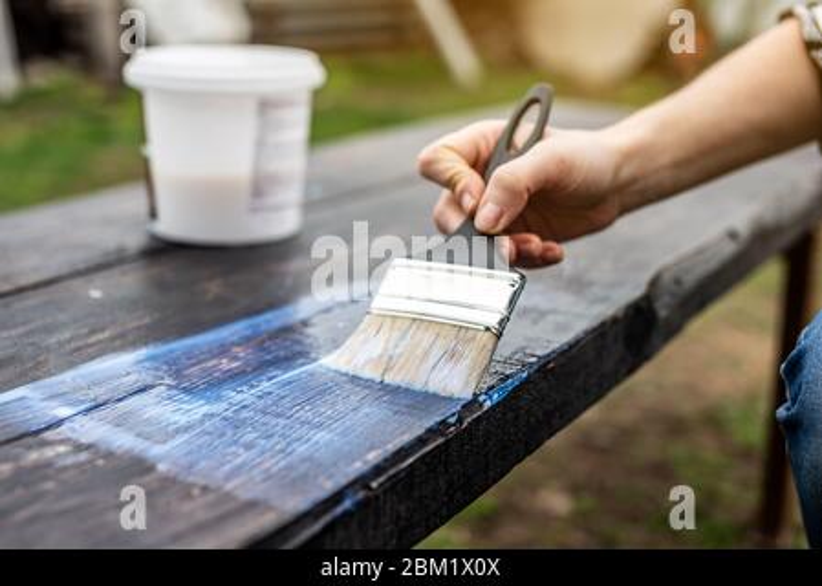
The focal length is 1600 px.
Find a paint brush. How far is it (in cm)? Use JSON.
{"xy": [445, 297], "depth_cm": 97.5}
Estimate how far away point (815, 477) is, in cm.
92.9
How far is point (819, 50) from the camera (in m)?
1.201
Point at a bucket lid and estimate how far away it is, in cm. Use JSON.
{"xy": [224, 68], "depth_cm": 122.8}
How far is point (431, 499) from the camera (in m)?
0.890
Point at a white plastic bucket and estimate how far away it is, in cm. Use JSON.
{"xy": [226, 140], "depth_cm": 123.9}
